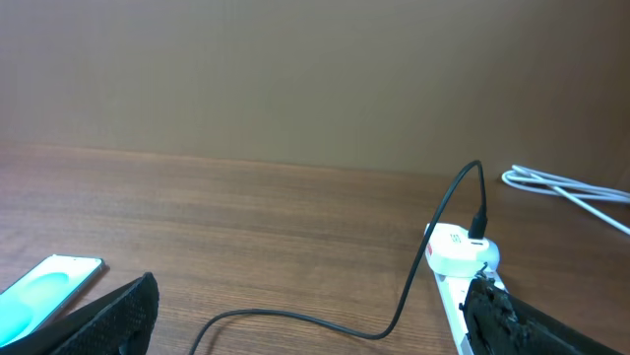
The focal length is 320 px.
would 230 millimeters of forward travel leave the gripper short of the phone
=> no
what sideways move puts the gripper in line with the phone, in mm?
=> Close to 268 millimeters left.
